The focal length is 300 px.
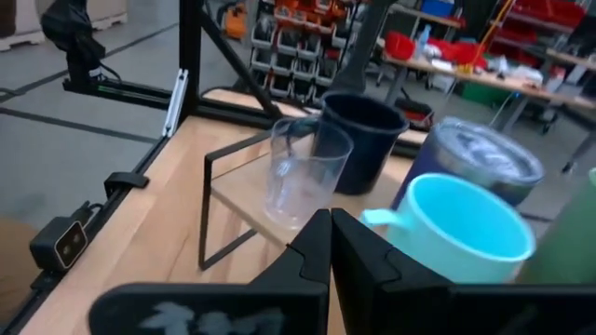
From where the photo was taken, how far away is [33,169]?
1.587 m

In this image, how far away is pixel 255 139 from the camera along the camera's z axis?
13.48 inches

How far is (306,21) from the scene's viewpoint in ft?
7.045

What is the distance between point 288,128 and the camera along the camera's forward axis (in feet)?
0.917

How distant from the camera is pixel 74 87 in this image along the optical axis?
692 mm

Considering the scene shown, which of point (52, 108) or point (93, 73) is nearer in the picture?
point (93, 73)

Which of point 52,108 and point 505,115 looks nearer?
point 52,108

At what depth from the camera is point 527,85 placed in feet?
8.128

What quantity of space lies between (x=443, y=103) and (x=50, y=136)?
421.1 centimetres

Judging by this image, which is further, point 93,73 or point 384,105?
point 93,73

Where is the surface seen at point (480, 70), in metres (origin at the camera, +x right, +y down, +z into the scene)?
(1.473, -0.819, 2.434)

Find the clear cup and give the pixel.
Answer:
[303, 177]

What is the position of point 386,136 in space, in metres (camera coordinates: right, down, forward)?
(0.088, -0.035, 0.303)

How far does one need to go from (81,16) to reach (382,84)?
3.510 meters

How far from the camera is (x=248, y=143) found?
1.086 feet

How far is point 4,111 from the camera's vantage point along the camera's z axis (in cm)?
196.9

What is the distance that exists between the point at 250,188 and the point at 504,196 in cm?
23.4

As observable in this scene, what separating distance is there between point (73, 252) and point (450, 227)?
0.413 m
